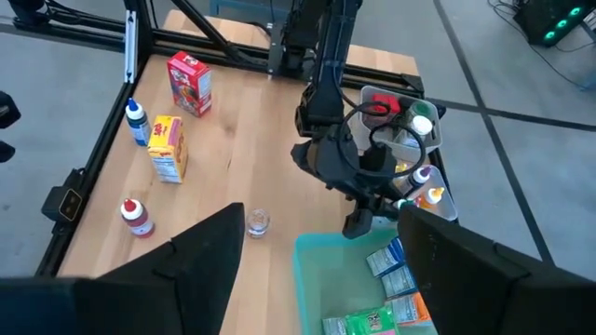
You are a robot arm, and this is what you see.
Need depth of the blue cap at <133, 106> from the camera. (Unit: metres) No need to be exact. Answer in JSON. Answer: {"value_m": 0.53}
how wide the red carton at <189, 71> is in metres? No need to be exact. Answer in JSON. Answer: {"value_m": 0.08}
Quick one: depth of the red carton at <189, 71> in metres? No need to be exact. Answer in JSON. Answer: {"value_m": 0.58}
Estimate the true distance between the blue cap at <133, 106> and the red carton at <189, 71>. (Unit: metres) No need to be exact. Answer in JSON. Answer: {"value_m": 0.12}
